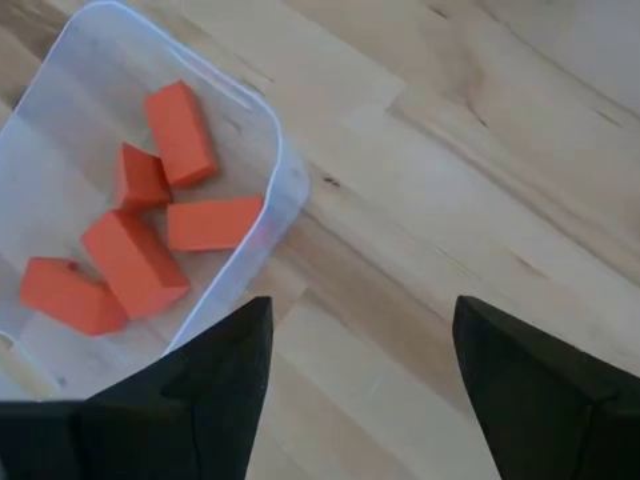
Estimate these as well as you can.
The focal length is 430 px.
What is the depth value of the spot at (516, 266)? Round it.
9 inches.

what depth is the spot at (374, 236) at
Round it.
10 inches, roughly.

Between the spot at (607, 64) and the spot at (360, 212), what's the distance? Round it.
That's roughly 6 inches.

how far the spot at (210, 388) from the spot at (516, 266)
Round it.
About 8 inches apart.

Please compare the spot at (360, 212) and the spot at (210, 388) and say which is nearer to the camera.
The spot at (210, 388) is nearer the lens.

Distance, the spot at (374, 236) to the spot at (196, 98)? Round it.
6 inches

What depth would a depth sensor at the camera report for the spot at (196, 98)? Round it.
11 inches, roughly.

